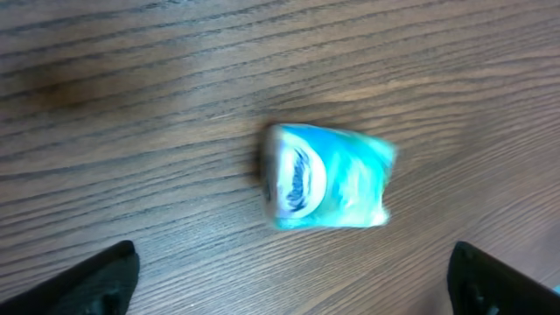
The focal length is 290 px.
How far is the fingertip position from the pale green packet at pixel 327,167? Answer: about 6.8 centimetres
